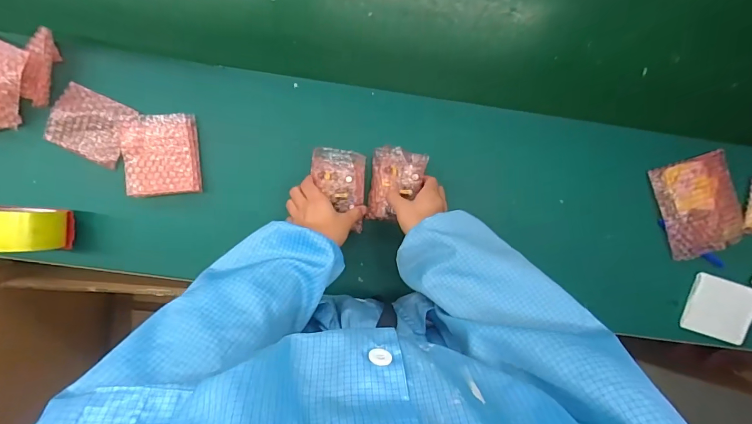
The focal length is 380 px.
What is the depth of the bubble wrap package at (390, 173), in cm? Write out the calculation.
Endpoints: (401, 147), (393, 221)
True span ≈ 11.7 cm
Span in the image = √((401 - 393)² + (221 - 147)²) = 74 px
Depth = focal length · true span / span in the image = 380 · 11.7 / 74 = 60.1 cm
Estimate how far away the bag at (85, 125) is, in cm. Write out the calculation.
Endpoints: (47, 119), (120, 153)
True span ≈ 12.6 cm
Span in the image = √((120 - 47)² + (153 - 119)²) = 81 px
Depth = focal length · true span / span in the image = 380 · 12.6 / 81 = 59.1 cm
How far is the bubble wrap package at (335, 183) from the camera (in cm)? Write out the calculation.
Endpoints: (338, 149), (338, 212)
True span ≈ 9.7 cm
Span in the image = 212 - 149 = 63 px
Depth = focal length · true span / span in the image = 380 · 9.7 / 63 = 58.5 cm
